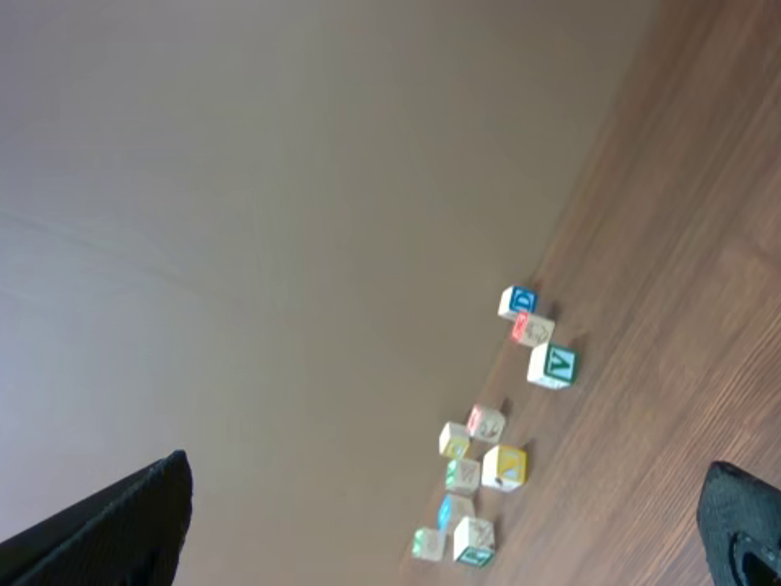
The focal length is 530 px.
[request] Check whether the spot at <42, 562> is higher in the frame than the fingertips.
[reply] no
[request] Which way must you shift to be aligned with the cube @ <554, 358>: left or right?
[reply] right
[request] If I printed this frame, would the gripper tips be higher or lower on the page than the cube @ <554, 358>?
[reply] lower
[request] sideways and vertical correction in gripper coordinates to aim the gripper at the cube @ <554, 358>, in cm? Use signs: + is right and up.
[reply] 8.9, -16.6
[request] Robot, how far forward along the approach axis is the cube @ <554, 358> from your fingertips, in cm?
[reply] 31.1
